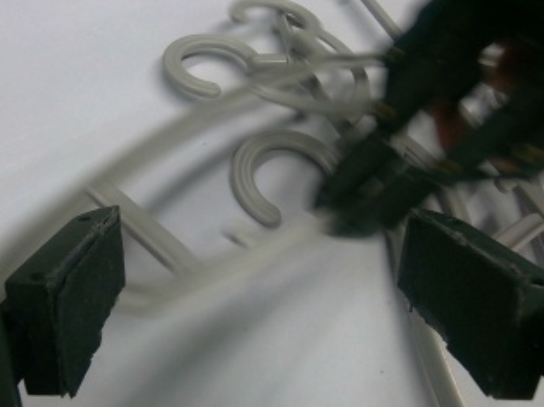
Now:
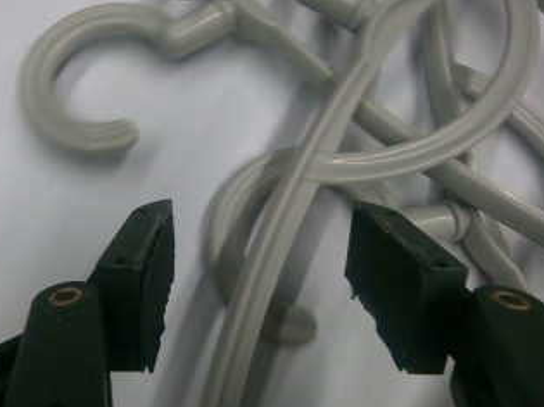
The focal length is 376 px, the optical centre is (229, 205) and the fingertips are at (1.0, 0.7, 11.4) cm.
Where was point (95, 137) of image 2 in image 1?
[199, 84]
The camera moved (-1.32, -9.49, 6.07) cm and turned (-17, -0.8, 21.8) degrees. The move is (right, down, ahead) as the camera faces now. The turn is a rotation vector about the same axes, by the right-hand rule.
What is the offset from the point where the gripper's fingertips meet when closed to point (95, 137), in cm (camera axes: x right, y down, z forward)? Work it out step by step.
Same point in image 1: (199, 84)
Lens distortion: small
Without the rotation = (199, 84) rotated by (17, 0.8, -21.8) degrees = (128, -30)
Disparity in y = -30 - 137 = -167 px
Pixels from centre = -30 - 205 = -235 px
Depth = (focal length · move down - pixels from centre · move ahead) / disparity = (376 · (-9.49) - (-235) · 6.07) / (-167) = (-3568.24 - (-1426.45)) / (-167) = -2141.79 / (-167) = 12.8 cm
Right of the camera = (x - centre x) · depth / focal length = (95 - 229) · 12.8 / 376 = -4.6 cm
Down from the camera = (y - centre y) · depth / focal length = (137 - 205) · 12.8 / 376 = -2.3 cm
From the fingertips = (right, down, depth) - fingertips = (-4.6, -2.3, 12.8) - (1.0, 0.7, 11.4) = (-5.6, -3.0, 1.4) cm
Would the fingertips close on that exact spot? no
